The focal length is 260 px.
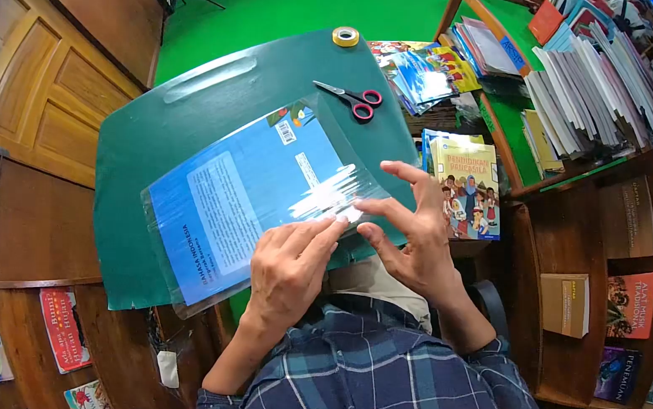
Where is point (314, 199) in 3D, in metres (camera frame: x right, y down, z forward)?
(-0.015, -0.007, 0.345)

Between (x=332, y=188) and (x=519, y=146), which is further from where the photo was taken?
(x=519, y=146)

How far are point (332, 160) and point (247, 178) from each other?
12.4 cm

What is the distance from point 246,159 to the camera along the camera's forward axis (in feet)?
1.188

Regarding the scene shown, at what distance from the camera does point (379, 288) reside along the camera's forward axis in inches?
18.66

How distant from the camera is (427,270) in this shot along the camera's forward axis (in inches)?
8.97

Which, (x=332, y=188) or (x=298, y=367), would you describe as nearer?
(x=298, y=367)

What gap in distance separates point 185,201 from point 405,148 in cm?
34.2

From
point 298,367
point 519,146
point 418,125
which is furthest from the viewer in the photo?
point 418,125

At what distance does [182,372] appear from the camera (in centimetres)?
62.1

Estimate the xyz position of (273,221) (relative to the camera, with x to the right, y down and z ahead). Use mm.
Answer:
(-73, 23, 345)

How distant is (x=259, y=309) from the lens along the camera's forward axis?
9.60 inches

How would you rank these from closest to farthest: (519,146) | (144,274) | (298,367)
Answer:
(298,367), (144,274), (519,146)

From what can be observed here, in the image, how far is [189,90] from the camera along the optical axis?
408mm

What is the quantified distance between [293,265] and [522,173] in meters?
0.824

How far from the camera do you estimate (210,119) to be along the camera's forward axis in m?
0.377

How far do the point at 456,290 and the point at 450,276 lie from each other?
0.084ft

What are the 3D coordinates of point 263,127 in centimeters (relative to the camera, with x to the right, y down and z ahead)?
(-9.5, -11.8, 37.0)

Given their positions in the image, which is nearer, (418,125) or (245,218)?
(245,218)

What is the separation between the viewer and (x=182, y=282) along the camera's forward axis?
32.4 centimetres

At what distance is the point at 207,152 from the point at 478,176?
0.700 m

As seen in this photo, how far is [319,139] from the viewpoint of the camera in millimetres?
363

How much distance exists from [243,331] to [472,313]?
0.907 feet
